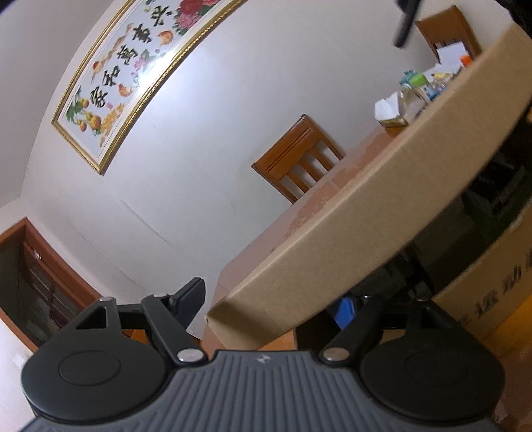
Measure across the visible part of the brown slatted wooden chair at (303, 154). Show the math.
Physical size ≈ 37.1 cm
Edge pixels: (272, 185), (325, 133)
Apparent size = √((325 - 272)² + (185 - 133)²) = 74 px
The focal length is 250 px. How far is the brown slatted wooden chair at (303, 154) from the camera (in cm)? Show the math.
Depth = focal length × physical size / apparent size = 250 × 37.1 / 74 = 125.3 cm
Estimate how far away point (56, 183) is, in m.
1.40
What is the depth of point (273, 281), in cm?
11.7
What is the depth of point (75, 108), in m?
1.15
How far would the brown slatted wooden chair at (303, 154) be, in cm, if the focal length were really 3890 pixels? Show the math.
Depth = focal length × physical size / apparent size = 3890 × 37.1 / 74 = 1950.3 cm
